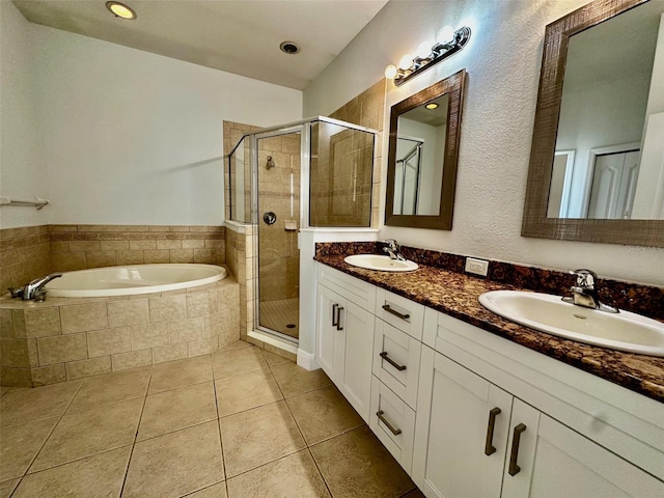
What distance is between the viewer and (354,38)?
2172 mm

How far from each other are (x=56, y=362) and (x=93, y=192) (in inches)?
62.6

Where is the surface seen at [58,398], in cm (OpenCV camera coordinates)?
(-164, 90, 154)

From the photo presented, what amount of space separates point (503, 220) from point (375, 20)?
1.82 metres

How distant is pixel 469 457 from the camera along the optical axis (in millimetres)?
772

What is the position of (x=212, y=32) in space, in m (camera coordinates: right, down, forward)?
(-1.02, -1.84, 2.19)

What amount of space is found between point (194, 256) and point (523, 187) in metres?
3.00

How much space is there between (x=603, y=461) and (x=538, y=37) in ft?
4.62

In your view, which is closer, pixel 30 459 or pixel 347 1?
pixel 30 459

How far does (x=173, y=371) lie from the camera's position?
6.06 feet

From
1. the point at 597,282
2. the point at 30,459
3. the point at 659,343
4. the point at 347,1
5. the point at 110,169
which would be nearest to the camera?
the point at 659,343

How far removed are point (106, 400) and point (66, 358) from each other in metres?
0.47

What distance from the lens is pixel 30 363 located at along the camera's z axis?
1.63 metres

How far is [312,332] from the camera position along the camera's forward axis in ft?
6.10

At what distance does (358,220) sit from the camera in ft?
6.81

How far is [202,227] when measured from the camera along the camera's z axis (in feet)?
9.56

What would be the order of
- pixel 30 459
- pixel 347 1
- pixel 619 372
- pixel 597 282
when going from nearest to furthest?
pixel 619 372, pixel 597 282, pixel 30 459, pixel 347 1

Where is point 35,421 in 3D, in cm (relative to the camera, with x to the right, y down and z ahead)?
(-158, 92, 137)

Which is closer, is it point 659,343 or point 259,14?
point 659,343

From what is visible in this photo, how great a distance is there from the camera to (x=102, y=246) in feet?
8.34

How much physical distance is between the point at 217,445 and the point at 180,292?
117 cm

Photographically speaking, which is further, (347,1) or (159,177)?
(159,177)

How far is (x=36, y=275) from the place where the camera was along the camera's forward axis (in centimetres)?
216
